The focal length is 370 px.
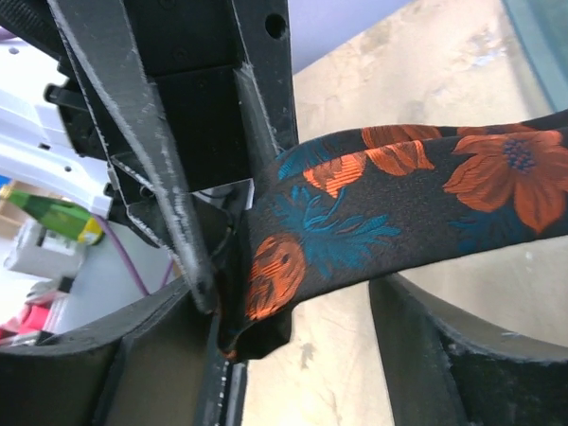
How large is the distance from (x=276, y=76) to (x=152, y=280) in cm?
48.7

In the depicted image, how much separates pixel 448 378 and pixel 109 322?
2.92 inches

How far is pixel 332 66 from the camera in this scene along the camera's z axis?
49.7 centimetres

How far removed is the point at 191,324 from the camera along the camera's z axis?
114 millimetres

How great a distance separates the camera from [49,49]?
0.22 m

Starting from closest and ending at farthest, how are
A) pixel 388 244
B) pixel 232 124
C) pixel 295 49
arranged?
pixel 388 244 < pixel 232 124 < pixel 295 49

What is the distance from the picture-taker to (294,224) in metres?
0.08

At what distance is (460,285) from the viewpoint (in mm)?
257

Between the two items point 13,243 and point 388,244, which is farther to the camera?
point 13,243

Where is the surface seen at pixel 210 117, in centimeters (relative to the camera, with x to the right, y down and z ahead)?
(-2.8, -3.7, 14.6)

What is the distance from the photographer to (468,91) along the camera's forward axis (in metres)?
0.33

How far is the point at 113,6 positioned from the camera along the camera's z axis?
11.2 cm

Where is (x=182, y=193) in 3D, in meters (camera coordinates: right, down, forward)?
(-0.027, -0.005, 0.101)

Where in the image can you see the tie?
(363, 213)

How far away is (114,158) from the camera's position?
0.463 feet

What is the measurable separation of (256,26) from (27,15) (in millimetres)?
146

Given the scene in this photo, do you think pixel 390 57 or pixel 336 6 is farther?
pixel 336 6

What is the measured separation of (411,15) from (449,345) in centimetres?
45.8
